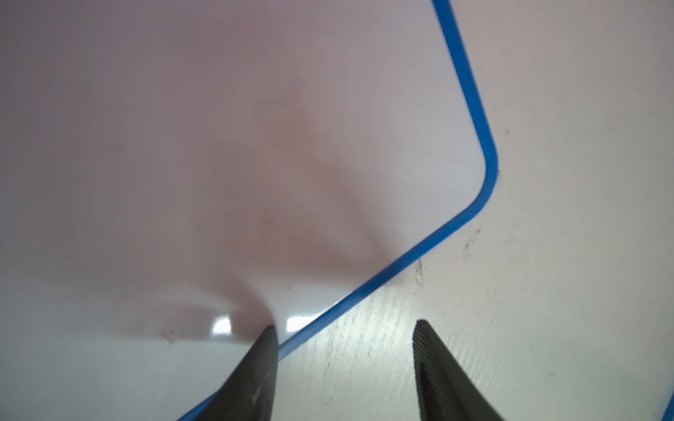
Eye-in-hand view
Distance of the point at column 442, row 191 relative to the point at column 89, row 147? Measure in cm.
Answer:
12.7 cm
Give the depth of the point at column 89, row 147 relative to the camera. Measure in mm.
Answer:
72 mm
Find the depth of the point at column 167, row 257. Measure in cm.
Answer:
8.5 cm
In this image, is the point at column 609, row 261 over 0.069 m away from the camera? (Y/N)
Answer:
Y
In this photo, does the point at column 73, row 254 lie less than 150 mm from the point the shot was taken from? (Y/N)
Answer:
Y
